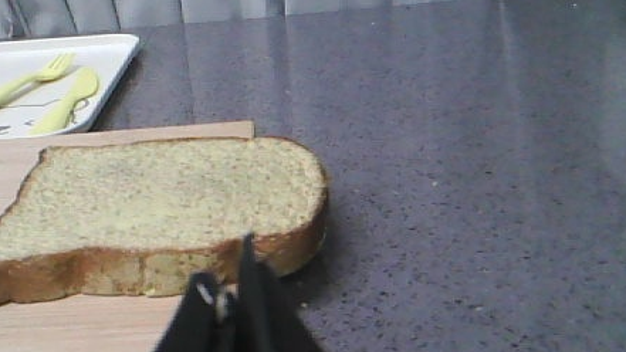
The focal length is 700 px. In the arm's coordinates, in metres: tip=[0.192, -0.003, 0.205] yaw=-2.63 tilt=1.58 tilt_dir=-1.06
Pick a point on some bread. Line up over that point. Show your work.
Bread: at (161, 215)
Where the gripper would land: below the picture
Offset right in the picture ≈ -0.036 m
Offset up in the picture ≈ 0.161 m
Picture right, in the arm's axes = (cos(yaw), sin(yaw)) = (cos(-2.63), sin(-2.63)) = (-0.872, -0.490)
Picture up, in the arm's axes = (-sin(yaw), cos(yaw)) = (0.490, -0.872)
Move = offset right × picture right + offset up × picture up = -0.036 × (-0.872, -0.490) + 0.161 × (0.490, -0.872) = (0.110, -0.123) m
Target = tip + move = (0.192, -0.003) + (0.110, -0.123) = (0.302, -0.126) m
Distance to move = √(0.110² + (-0.123)²) = 0.165 m
Lined up before the move (within 0.02 m)? 0.165 ≥ 0.02, so no
